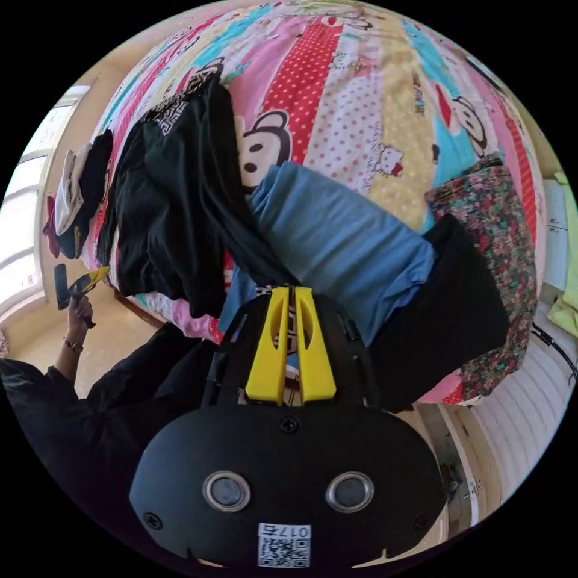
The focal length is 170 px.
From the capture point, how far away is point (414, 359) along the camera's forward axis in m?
0.213

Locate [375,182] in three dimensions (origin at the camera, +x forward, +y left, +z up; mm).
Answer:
(200, -129, 169)

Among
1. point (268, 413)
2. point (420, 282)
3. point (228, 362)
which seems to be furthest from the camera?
point (420, 282)

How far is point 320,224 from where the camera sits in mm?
225

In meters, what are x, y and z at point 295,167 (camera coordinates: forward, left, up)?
(0.199, -0.009, 0.180)

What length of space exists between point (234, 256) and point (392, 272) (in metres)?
0.243

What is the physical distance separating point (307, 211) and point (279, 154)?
10.9 cm

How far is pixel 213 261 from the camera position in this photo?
273 millimetres

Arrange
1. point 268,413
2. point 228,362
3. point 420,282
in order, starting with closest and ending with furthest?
point 268,413
point 228,362
point 420,282

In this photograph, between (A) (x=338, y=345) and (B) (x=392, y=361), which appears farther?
(B) (x=392, y=361)

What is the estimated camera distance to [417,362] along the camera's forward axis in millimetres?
214

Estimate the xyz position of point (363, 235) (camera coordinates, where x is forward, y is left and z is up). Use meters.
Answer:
(0.217, -0.106, 0.085)

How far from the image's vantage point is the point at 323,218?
0.727ft

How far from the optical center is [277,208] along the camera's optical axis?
0.221 m

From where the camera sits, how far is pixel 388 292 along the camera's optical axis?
223 mm

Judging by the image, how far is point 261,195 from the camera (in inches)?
8.70

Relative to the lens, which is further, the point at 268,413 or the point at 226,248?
the point at 226,248

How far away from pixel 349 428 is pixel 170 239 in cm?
33.5

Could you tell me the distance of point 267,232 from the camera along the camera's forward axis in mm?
236

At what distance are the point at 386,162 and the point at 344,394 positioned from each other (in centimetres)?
29.7

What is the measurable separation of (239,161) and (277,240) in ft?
0.519

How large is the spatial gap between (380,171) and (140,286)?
0.545m

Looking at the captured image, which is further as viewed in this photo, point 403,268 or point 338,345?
point 403,268
